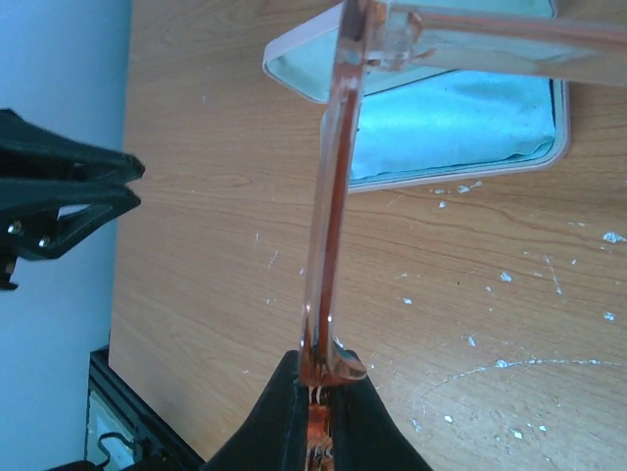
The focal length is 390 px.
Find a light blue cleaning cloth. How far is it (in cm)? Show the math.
Location: (438, 125)
Edge pixels: (443, 74), (455, 167)
Apparent size = sqrt((455 - 443)**2 + (167 - 74)**2) = 94 px
Physical size ~ 5.7 cm
Distance from the camera = focal length * physical size / apparent size = 390 * 5.7 / 94 = 23.6 cm
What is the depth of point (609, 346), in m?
0.194
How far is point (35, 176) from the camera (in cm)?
22.2
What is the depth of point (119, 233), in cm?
60.5
